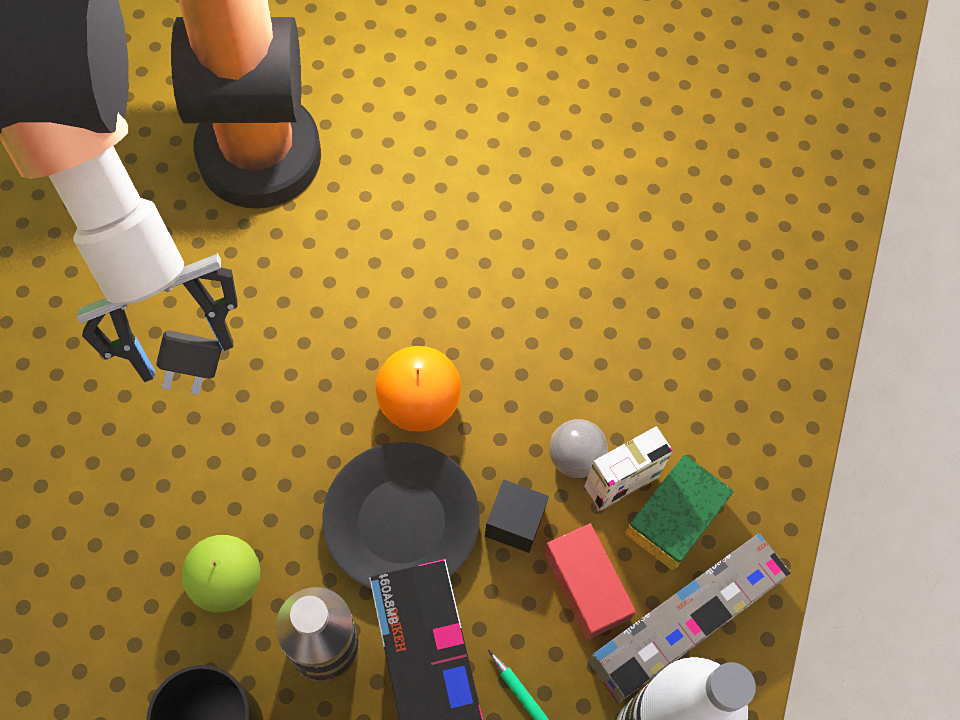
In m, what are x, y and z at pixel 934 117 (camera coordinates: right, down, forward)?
(0.857, -0.457, 2.215)

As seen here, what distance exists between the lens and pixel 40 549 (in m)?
1.108

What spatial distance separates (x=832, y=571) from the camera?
6.079 ft

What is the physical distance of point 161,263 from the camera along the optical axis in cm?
82.8

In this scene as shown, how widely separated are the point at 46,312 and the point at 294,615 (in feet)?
1.539

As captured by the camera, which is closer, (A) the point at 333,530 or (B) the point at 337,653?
(B) the point at 337,653

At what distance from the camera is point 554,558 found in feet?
3.562

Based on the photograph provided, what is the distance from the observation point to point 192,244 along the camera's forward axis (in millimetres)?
1245

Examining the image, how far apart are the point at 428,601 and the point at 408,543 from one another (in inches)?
12.29

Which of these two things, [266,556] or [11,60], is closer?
[11,60]

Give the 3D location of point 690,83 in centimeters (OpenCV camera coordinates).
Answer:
(24.2, -31.8, 135.3)

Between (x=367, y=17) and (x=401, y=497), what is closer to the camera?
(x=401, y=497)

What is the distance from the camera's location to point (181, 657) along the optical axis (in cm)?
107.2

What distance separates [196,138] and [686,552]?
2.192ft

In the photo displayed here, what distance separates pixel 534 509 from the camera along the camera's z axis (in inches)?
43.02

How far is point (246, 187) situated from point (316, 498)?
0.342 m

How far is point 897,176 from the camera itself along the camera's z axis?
2.159 metres
